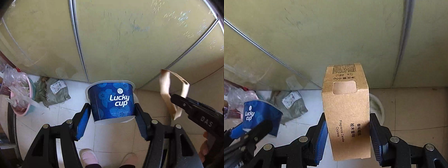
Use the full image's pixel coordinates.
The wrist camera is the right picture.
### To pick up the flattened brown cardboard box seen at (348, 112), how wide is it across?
It measures about 3.7 cm.

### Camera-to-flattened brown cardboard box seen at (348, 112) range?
It's about 9.9 cm away.

